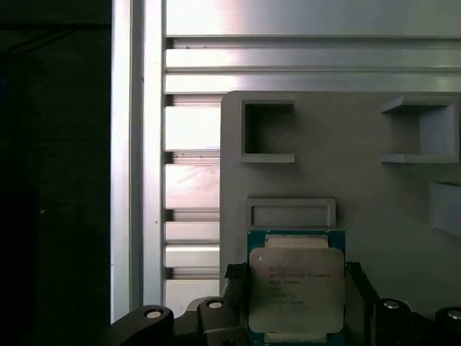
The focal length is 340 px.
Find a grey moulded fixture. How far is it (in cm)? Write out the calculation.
Location: (432, 115)
Opposite edges: (419, 95), (419, 162)
Apparent size = 162 - 95 = 67 px
Real size ≈ 3.9 cm
Depth = focal length × real size / apparent size = 340 × 3.9 / 67 = 19.8 cm
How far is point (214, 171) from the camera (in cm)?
23.7
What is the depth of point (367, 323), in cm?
11.1
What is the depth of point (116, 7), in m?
0.236
